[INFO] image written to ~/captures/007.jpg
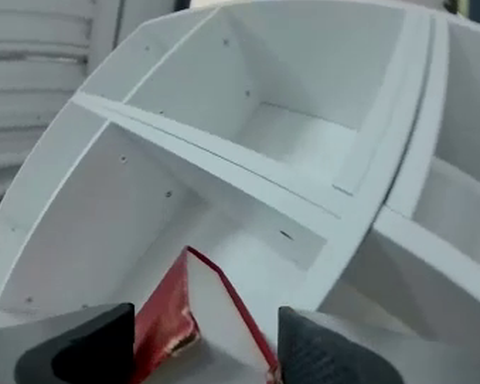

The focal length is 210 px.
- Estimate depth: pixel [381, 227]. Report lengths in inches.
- approx. 5 in
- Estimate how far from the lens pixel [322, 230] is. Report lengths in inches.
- approx. 5 in
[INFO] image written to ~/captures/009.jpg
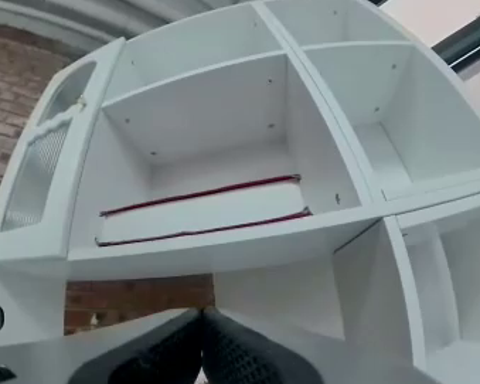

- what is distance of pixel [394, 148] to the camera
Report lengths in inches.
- approx. 21 in
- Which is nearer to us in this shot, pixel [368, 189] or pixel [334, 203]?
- pixel [368, 189]
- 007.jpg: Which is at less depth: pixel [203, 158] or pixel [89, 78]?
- pixel [203, 158]
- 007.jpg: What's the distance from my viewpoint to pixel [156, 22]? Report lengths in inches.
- approx. 18 in
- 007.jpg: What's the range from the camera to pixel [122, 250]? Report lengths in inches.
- approx. 16 in
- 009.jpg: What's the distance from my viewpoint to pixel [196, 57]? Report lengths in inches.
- approx. 25 in
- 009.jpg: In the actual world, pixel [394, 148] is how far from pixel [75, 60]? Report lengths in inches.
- approx. 63 in
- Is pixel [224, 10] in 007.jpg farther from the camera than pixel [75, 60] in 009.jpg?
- no
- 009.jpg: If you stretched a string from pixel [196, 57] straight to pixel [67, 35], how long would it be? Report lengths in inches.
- approx. 43 in
